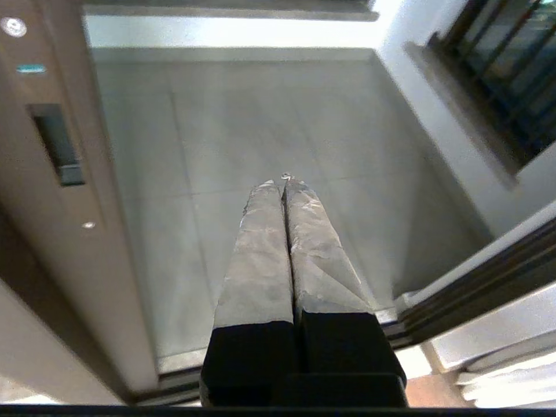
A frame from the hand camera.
the balcony floor at (235, 128) vs the spot at pixel (133, 182) nearer: The spot at pixel (133, 182)
the spot at pixel (548, 289) depth value: 0.9 meters
shallower of the spot at pixel (269, 94) and the spot at pixel (402, 233): The spot at pixel (402, 233)
measured depth of the spot at pixel (201, 100): 1.9 meters
the spot at pixel (380, 179) depth estimate: 1.9 meters
the spot at pixel (412, 247) depth (from camera): 1.7 meters
